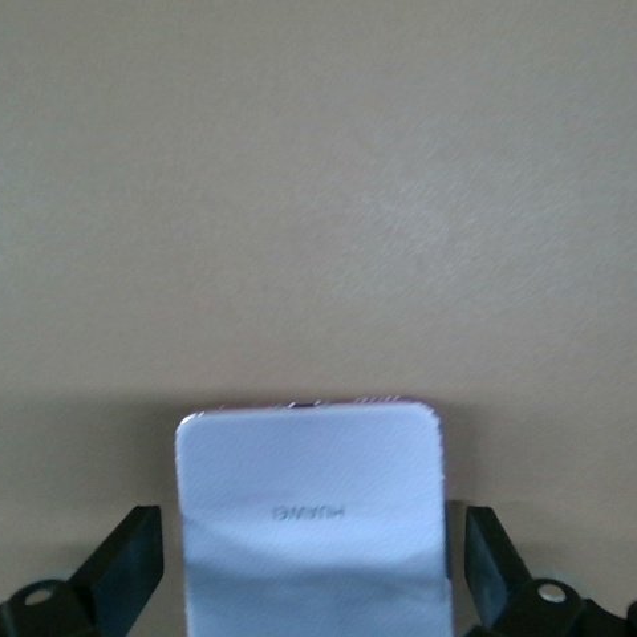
In the tool frame, what's the up/down move from the current aim to the small pale white phone?
=> 0.015 metres up
From the camera, how far is the small pale white phone?
=> ~0.139 metres
